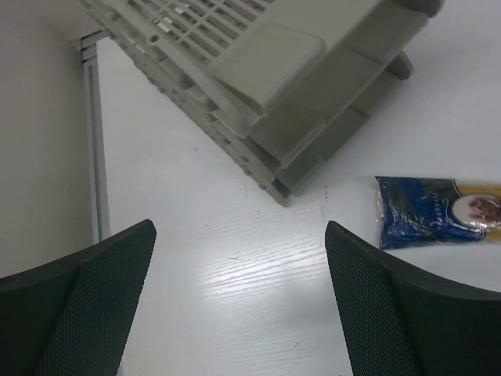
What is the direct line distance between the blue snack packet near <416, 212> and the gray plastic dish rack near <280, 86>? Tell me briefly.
It's about 23.3 centimeters.

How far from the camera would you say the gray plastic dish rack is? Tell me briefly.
That's 19.3 centimeters.

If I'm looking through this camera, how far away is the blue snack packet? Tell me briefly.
Close to 33.3 centimeters.

